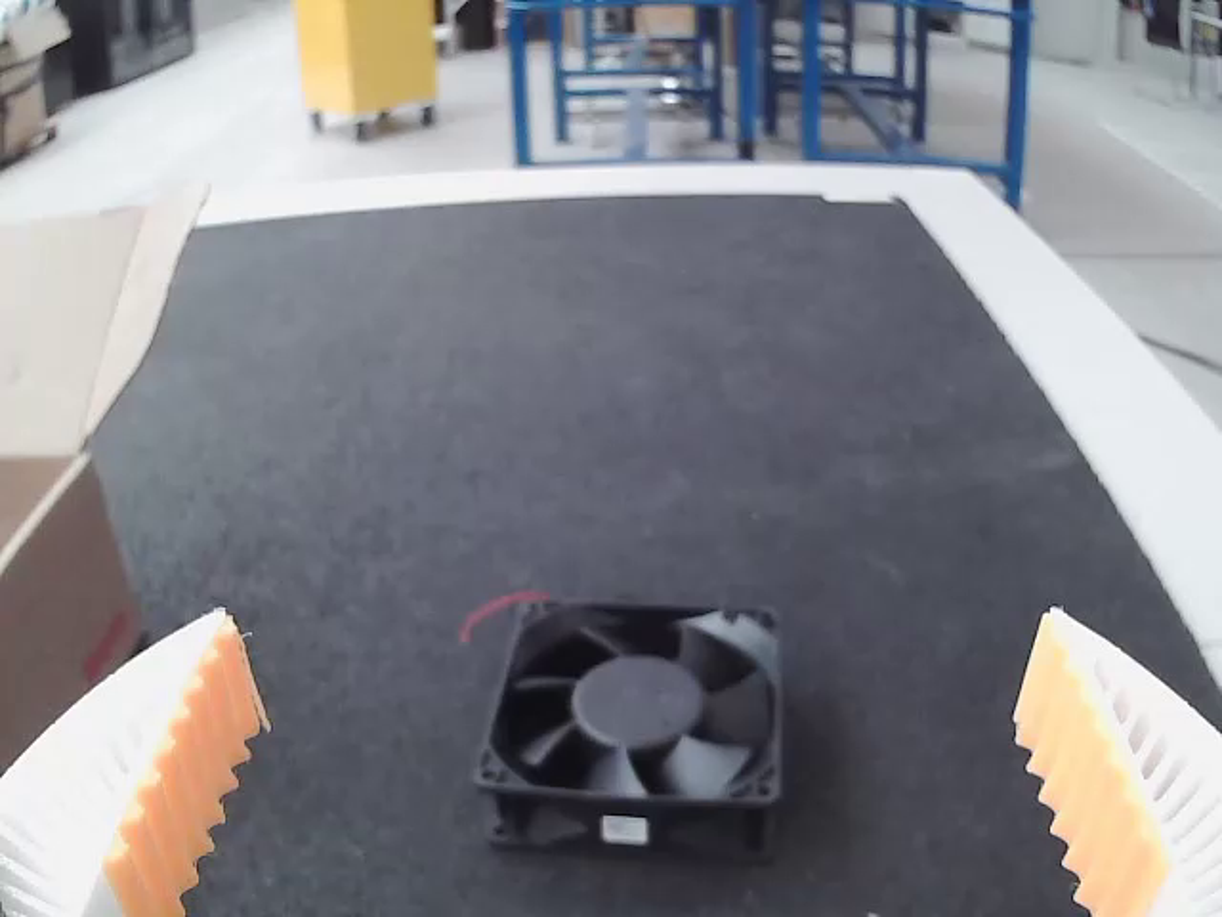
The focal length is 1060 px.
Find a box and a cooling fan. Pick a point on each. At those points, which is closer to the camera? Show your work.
Box: pixel (83, 277), depth ≈ 40.3 cm
Cooling fan: pixel (634, 734), depth ≈ 32.1 cm
Depths: 32.1 < 40.3
Closer: cooling fan
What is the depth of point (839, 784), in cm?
33.9
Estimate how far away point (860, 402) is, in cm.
57.9
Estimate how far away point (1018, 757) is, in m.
0.34
